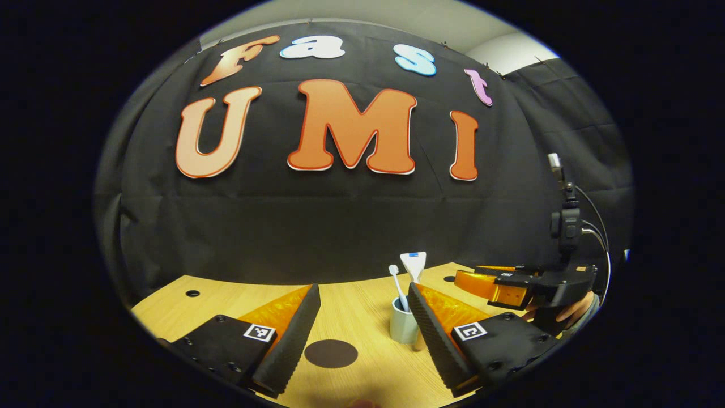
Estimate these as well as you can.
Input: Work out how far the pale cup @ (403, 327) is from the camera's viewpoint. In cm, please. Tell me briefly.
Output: The camera is separated from the pale cup @ (403, 327) by 25.9cm.
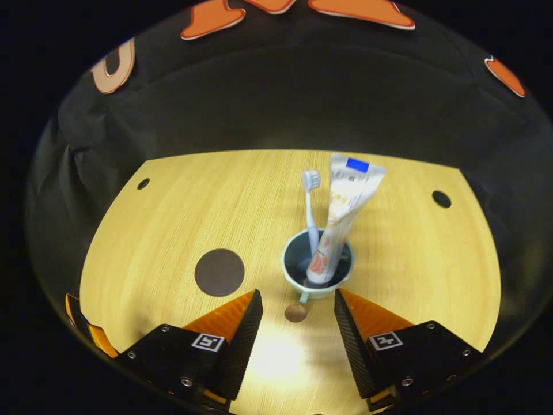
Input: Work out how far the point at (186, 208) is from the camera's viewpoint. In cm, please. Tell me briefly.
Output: The camera is separated from the point at (186, 208) by 36.0cm.
